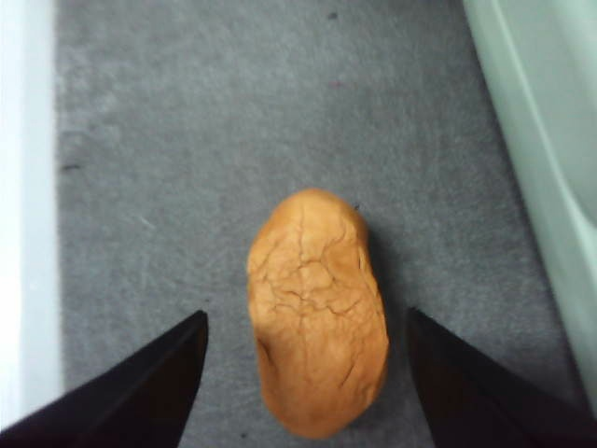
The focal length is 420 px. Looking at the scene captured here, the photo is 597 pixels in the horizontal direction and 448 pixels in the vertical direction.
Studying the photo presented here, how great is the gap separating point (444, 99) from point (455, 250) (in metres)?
0.079

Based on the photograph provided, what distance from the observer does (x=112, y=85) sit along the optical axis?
226 mm

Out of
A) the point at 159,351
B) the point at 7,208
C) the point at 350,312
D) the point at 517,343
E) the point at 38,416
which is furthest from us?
the point at 7,208

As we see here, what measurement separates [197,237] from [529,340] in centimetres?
15.6

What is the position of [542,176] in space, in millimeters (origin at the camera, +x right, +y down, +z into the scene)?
(86, -17, 154)

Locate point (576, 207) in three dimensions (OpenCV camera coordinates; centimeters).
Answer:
(9.0, -0.5, 14.1)

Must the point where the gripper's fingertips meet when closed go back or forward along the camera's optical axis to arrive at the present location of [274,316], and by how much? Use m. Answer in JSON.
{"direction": "forward", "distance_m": 0.024}

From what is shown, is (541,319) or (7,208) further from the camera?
(7,208)

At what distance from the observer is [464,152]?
0.682 ft

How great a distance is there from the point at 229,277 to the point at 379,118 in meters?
0.109

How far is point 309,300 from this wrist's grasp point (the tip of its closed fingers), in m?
0.025

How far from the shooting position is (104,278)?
198mm

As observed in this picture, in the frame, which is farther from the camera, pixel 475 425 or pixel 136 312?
pixel 136 312

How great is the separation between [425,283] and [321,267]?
2.52 inches

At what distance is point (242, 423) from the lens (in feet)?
0.588

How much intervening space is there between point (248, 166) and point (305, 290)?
86 millimetres

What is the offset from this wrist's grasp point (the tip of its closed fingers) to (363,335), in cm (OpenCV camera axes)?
(1.9, 0.9, 2.2)

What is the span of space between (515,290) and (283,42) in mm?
172

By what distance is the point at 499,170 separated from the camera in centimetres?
20.5

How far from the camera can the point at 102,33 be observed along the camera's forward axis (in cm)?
23.5

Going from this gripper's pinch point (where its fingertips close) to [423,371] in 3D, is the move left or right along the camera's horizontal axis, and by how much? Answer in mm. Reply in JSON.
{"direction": "right", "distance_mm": 28}

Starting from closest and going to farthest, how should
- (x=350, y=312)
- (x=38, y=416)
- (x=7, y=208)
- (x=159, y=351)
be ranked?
(x=38, y=416) → (x=159, y=351) → (x=350, y=312) → (x=7, y=208)

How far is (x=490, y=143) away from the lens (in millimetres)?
209

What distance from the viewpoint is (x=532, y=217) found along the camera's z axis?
0.167 m

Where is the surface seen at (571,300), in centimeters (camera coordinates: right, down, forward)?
(9.3, 2.7, 14.8)

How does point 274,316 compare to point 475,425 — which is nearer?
point 475,425

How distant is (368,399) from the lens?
0.144 meters
